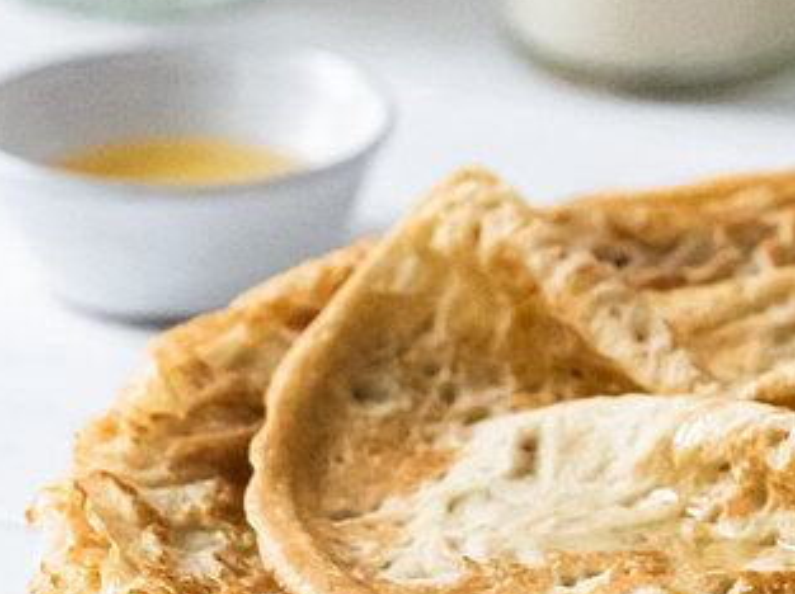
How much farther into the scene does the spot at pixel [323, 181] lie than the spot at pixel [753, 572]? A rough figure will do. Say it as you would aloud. seventeen centimetres
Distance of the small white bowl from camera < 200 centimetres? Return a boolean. true
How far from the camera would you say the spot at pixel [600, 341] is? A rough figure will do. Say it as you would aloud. eighty-three centimetres
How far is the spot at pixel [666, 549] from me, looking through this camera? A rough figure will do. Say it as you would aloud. seventy-eight centimetres
